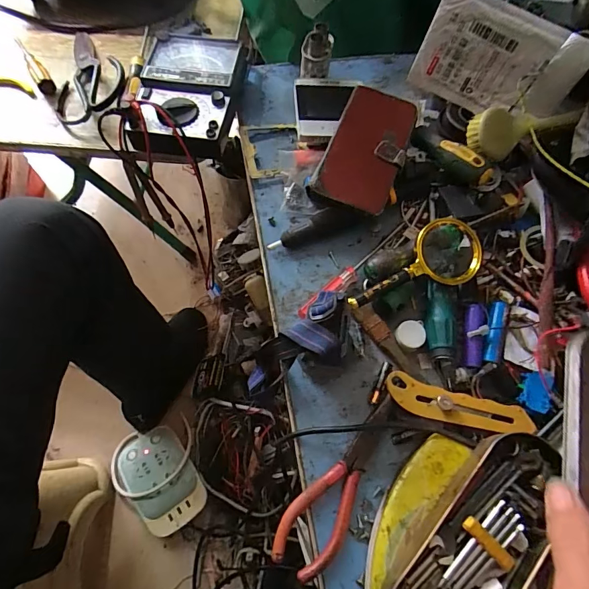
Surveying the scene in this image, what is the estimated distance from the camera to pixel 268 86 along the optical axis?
0.549m

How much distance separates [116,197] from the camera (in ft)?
2.834

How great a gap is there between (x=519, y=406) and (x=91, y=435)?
2.533 ft

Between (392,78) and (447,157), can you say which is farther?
(392,78)

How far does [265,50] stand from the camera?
63.4cm

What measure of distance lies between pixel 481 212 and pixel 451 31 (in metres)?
0.202

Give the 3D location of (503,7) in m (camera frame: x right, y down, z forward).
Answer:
(0.210, -0.289, 0.403)

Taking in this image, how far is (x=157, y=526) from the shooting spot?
0.710m

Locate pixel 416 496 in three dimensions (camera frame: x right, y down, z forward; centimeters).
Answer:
(10.1, 16.6, 32.9)

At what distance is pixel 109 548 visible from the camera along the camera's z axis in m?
0.726

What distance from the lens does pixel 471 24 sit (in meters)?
0.427

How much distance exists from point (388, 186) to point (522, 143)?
18.1 cm

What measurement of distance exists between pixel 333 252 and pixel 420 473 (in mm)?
236

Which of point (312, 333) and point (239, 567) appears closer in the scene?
point (312, 333)

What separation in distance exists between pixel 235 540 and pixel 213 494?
85 mm

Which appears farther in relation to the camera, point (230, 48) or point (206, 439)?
point (206, 439)

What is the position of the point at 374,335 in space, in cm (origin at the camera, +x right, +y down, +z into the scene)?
(8.2, 4.2, 40.9)

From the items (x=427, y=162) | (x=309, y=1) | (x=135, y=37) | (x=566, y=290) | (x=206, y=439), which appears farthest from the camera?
(x=206, y=439)

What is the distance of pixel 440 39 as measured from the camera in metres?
0.453

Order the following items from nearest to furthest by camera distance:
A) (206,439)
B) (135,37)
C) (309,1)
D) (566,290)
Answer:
(566,290)
(135,37)
(309,1)
(206,439)

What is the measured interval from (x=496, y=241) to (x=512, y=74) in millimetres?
186

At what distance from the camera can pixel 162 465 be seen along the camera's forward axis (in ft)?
2.442

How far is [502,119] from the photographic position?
0.440 meters
